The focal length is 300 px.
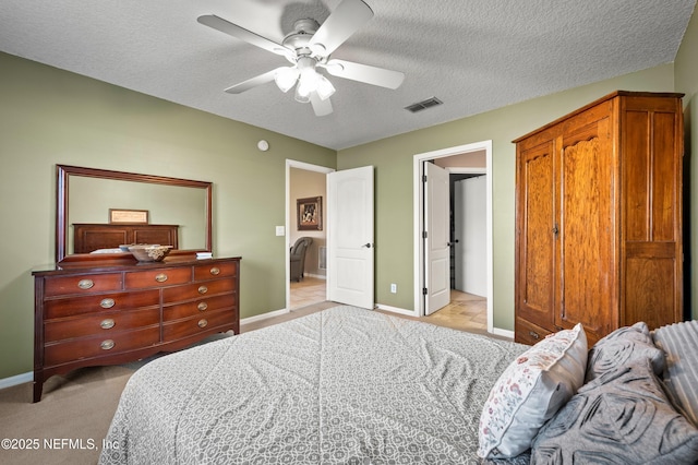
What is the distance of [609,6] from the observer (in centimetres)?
173

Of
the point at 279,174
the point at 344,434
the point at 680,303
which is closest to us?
the point at 344,434

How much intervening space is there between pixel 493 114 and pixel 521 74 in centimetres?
76

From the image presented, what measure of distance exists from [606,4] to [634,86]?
111 centimetres

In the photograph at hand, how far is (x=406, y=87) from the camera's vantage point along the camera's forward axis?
108 inches

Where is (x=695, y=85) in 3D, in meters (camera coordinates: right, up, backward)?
(2.08, 0.88, -1.78)

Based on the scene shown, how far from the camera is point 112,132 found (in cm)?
267

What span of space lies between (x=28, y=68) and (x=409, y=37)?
2.89 meters

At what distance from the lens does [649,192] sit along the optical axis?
169 cm

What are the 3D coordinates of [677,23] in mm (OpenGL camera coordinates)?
(2071, 1315, -1862)

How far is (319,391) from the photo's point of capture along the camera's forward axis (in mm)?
1077

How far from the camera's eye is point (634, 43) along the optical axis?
2.06 metres

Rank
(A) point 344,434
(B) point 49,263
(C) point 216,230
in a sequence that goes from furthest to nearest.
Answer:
(C) point 216,230 → (B) point 49,263 → (A) point 344,434

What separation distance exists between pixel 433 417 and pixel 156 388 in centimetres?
101

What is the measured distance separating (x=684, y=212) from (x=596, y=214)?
2.01 ft

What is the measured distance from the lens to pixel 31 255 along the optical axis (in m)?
2.31

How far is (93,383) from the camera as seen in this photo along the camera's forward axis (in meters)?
2.22

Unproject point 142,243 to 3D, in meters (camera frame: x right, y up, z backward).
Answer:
(-1.96, -0.11, -2.80)

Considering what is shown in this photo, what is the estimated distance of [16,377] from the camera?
2242 mm

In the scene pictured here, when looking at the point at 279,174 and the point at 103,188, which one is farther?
the point at 279,174

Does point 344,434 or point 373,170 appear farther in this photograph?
point 373,170

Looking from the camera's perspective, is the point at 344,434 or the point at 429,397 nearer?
the point at 344,434

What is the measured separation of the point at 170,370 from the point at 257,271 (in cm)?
252
